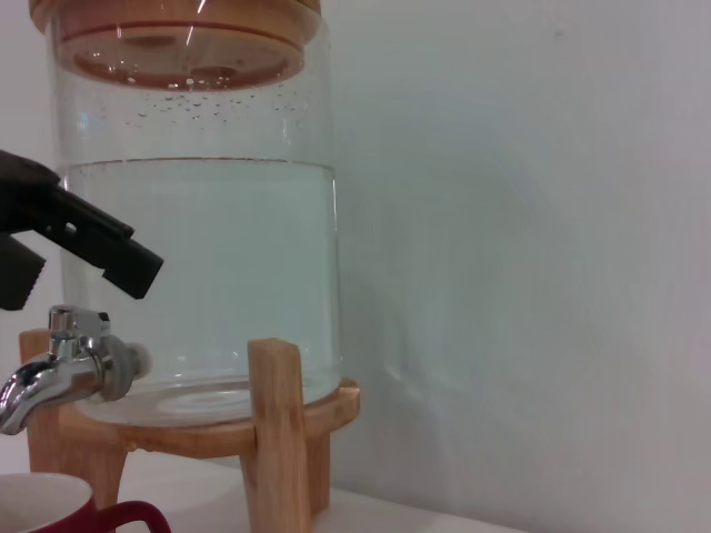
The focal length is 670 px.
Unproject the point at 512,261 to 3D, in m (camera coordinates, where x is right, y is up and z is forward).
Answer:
(0.096, 0.005, 0.430)

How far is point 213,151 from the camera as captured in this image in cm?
32.1

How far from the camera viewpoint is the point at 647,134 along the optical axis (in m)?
0.379

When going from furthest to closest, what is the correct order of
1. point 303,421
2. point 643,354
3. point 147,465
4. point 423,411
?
1. point 147,465
2. point 423,411
3. point 643,354
4. point 303,421

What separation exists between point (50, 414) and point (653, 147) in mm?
366

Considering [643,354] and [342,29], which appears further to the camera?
[342,29]

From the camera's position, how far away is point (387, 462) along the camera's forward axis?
500mm

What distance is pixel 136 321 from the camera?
327 millimetres

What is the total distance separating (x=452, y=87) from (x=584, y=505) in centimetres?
27.8

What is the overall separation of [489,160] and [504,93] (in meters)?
0.042

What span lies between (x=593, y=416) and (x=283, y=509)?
8.24 inches

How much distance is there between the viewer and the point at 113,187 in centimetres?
32.0

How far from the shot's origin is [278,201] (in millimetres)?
337

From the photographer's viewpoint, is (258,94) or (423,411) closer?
(258,94)

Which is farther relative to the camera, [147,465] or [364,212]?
[147,465]

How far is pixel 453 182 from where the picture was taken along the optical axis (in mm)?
446

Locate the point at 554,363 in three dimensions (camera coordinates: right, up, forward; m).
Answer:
(0.120, -0.059, 0.422)

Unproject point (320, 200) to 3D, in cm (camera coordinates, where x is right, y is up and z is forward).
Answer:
(-2.2, 3.6, 35.4)

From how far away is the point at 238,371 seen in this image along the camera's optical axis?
1.090 ft

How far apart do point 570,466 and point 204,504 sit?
0.849ft

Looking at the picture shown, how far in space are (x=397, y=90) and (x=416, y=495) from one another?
28.7cm

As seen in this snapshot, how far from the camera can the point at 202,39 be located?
0.313 meters

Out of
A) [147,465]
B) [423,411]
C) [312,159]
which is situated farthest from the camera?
[147,465]
